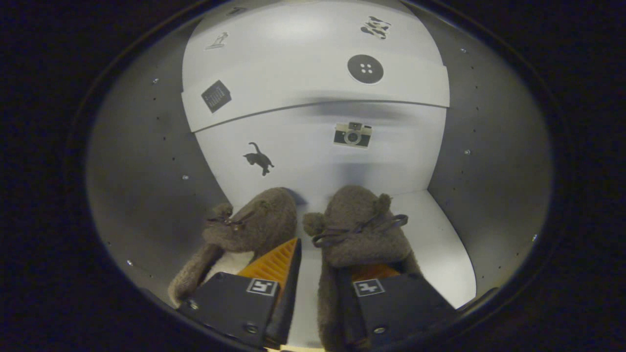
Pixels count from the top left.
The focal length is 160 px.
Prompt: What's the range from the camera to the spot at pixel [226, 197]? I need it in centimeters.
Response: Roughly 24.3 centimeters from the viewpoint.

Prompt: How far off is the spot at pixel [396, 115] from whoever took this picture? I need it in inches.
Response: 5.7 inches or so.

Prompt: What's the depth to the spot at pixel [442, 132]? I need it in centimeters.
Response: Maybe 15.0 centimeters.

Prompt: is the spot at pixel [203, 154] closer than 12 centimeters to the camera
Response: nope

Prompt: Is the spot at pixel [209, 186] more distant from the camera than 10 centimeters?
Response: yep

